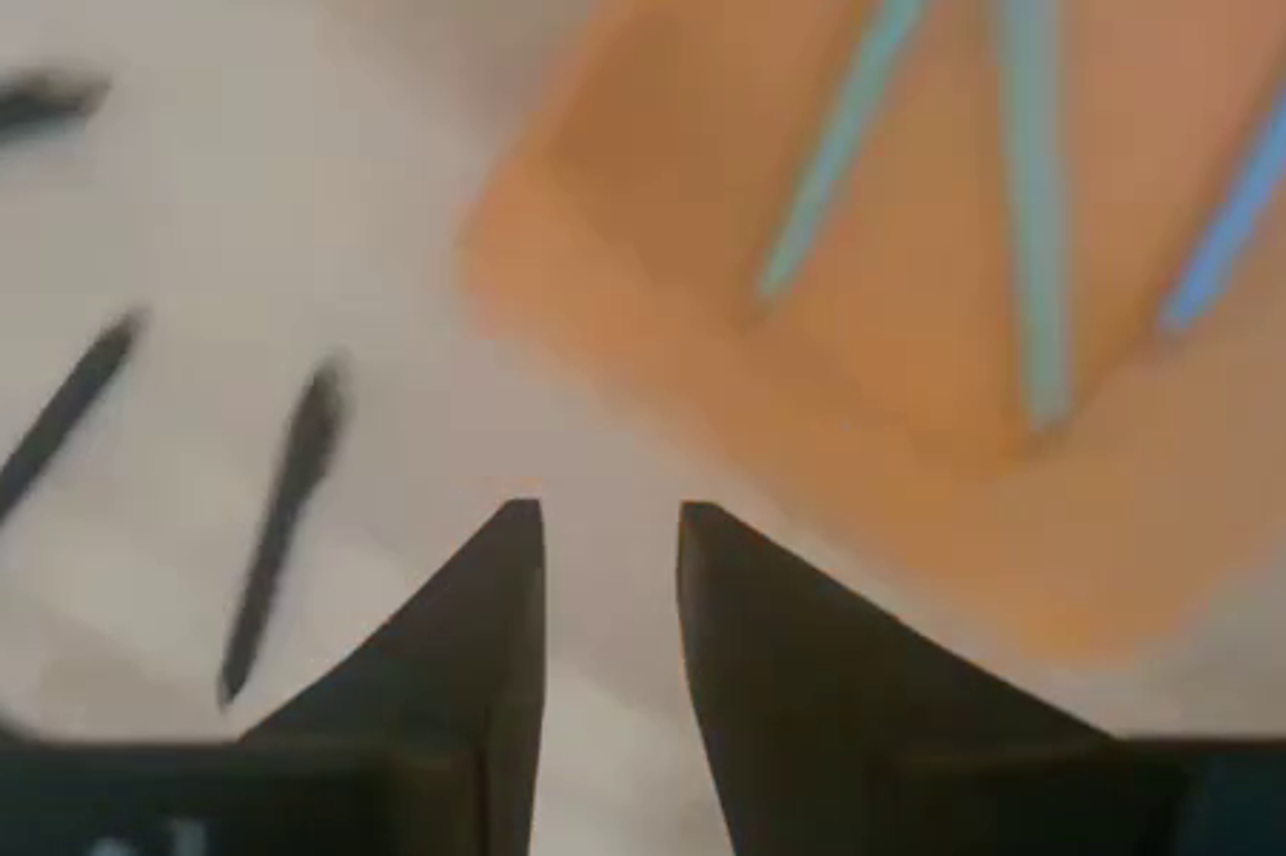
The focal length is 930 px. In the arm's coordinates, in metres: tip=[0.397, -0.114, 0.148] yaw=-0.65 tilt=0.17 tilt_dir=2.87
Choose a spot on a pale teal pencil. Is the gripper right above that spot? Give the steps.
Pale teal pencil: pixel (868, 78)
Going straight down, the gripper lands at: (669, 228)
Offset right in the image ≈ 0.046 m
Offset up in the image ≈ 0.040 m
Image right, in the arm's axes = (cos(yaw), sin(yaw)) = (cos(-0.65), sin(-0.65)) = (0.796, -0.605)
Image up, in the arm's axes = (-sin(yaw), cos(yaw)) = (0.605, 0.796)
Move = offset right * image right + offset up * image up = 0.046 * (0.796, -0.605) + 0.040 * (0.605, 0.796) = (0.061, 0.004) m
Target = tip + move = (0.397, -0.114) + (0.061, 0.004) = (0.458, -0.110) m
Length of the move = sqrt(0.061^2 + 0.004^2) = 0.061 m
Lined up (within 0.02 m)? 0.061 >= 0.02, so no
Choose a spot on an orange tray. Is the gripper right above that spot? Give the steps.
Orange tray: pixel (1076, 529)
Going straight down, the gripper lands at: (669, 228)
Offset right in the image ≈ 0.127 m
Offset up in the image ≈ -0.087 m
Image right, in the arm's axes = (cos(yaw), sin(yaw)) = (cos(-0.65), sin(-0.65)) = (0.796, -0.605)
Image up, in the arm's axes = (-sin(yaw), cos(yaw)) = (0.605, 0.796)
Move = offset right * image right + offset up * image up = 0.127 * (0.796, -0.605) + (-0.087) * (0.605, 0.796) = (0.048, -0.146) m
Target = tip + move = (0.397, -0.114) + (0.048, -0.146) = (0.445, -0.260) m
Length of the move = sqrt(0.048^2 + (-0.146)^2) = 0.154 m
Lined up (within 0.02 m)? 0.154 >= 0.02, so no
